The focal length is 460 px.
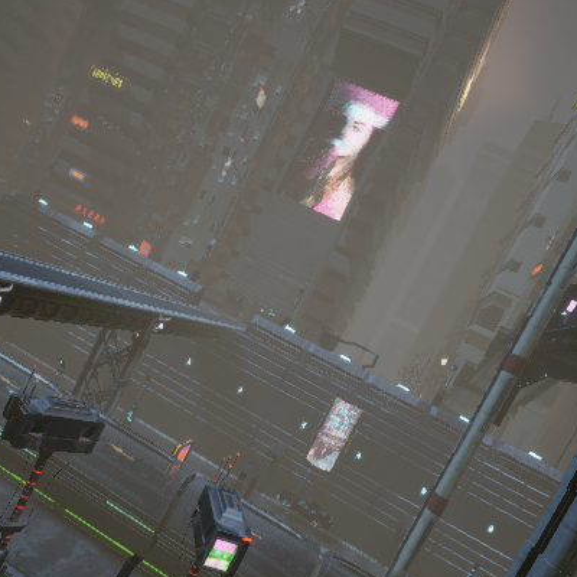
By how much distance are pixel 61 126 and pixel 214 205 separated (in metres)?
23.9

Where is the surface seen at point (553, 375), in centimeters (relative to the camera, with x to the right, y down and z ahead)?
(1501, 510, 2592)

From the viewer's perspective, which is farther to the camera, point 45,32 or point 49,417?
point 45,32

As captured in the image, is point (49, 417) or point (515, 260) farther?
point (515, 260)

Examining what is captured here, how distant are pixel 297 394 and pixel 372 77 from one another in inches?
1432

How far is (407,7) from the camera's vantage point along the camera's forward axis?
53.0 meters

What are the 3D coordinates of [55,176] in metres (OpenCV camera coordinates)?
(-29.28, -13.50, 60.19)

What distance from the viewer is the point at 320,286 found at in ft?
184

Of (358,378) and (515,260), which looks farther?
(515,260)

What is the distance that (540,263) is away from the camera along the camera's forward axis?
55.8m

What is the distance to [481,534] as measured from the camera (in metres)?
36.1

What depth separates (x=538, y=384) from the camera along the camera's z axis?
121 ft

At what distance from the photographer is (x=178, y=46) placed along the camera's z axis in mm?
60530

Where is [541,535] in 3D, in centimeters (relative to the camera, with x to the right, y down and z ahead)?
(731, 717, 1252)

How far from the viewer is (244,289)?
179 ft

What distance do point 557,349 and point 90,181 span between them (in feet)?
177

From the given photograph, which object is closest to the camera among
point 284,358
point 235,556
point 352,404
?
point 235,556

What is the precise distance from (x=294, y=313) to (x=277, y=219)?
1109cm

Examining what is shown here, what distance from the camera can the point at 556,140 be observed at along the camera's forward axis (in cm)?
7855

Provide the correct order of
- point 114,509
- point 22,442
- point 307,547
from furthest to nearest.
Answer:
1. point 307,547
2. point 114,509
3. point 22,442

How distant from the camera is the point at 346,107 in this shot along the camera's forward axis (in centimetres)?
7261

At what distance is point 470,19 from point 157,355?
168 feet

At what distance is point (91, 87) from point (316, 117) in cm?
2817
